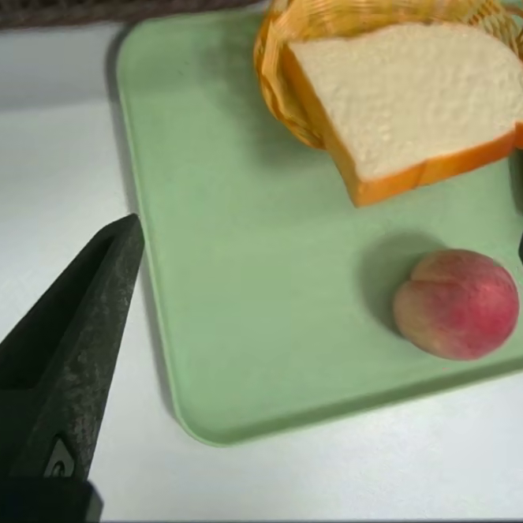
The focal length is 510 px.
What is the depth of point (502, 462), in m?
0.38
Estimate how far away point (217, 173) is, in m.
0.33
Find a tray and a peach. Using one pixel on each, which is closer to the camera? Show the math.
Tray: pixel (278, 264), depth ≈ 33.8 cm
Peach: pixel (457, 300), depth ≈ 29.1 cm
Compare the depths: 29.1 < 33.8
Closer to the camera: peach
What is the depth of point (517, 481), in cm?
38.7
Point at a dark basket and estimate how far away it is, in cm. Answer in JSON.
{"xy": [16, 0], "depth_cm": 20.9}
